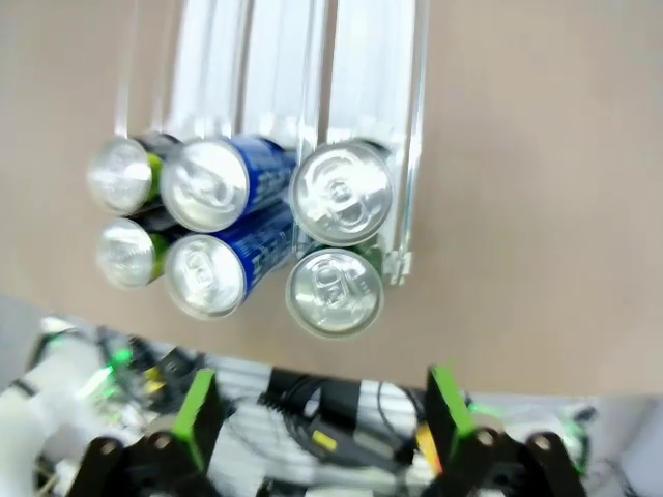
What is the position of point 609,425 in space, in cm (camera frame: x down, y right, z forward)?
(81.9, 135.1, 134.8)

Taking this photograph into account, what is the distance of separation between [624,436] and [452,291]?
1.947 metres

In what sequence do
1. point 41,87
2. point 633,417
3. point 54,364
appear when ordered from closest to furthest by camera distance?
point 41,87, point 54,364, point 633,417

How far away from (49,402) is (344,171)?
61.6 centimetres

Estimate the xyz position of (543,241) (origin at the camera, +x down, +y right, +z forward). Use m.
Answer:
(-0.014, 0.191, 0.305)

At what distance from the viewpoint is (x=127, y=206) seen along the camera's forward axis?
0.713ft

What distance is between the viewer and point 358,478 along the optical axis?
1.990 feet

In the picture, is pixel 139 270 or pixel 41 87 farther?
pixel 41 87

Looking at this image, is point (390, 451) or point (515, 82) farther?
point (390, 451)

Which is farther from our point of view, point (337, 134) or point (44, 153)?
point (44, 153)

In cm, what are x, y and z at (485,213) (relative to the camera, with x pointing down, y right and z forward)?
(-3.8, 13.2, 30.7)

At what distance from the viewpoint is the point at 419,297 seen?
33.8cm

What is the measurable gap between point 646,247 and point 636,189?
6.3cm

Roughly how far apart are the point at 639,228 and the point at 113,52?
572mm

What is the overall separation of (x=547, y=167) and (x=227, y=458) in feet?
2.330

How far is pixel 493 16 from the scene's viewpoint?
0.837ft

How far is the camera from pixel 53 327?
618 millimetres

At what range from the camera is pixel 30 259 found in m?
0.410

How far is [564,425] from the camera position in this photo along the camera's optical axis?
0.489 meters

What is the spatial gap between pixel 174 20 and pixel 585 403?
0.770 metres

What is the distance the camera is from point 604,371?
0.330 metres

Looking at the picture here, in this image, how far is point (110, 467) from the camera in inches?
2.88

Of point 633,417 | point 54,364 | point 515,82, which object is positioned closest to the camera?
point 515,82
